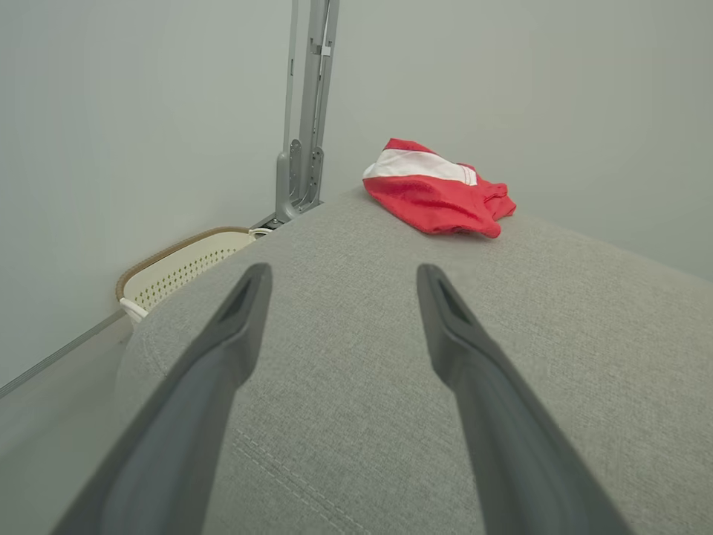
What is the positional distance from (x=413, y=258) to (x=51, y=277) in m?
0.49

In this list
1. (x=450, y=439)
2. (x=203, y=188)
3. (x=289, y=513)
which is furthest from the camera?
(x=203, y=188)

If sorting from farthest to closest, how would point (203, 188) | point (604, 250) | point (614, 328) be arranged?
point (203, 188) → point (604, 250) → point (614, 328)

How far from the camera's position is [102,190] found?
494mm

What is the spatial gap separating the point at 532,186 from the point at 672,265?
31.0cm

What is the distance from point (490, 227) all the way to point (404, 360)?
213mm

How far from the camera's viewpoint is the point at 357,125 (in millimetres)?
920

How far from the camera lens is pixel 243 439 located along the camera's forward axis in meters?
0.23

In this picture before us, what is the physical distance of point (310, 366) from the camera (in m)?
0.26

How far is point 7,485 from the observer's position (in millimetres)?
423

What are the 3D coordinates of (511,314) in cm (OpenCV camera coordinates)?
(13.5, 4.1, 32.6)

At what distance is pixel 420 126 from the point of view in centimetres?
85.1

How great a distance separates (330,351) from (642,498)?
21.1 cm

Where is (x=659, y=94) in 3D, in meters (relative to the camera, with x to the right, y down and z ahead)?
(0.529, -0.301, 0.630)

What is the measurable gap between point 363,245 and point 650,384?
0.27 metres

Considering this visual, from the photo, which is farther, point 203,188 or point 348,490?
point 203,188

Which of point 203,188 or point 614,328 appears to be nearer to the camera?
point 614,328

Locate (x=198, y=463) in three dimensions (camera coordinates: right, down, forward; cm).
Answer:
(-2.8, 3.5, 6.3)

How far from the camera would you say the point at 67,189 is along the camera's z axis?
17.66 inches

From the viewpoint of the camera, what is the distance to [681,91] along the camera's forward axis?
614mm

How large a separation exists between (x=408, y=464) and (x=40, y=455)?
0.54 metres

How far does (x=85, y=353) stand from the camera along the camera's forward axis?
570 millimetres

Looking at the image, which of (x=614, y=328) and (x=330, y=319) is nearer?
(x=330, y=319)
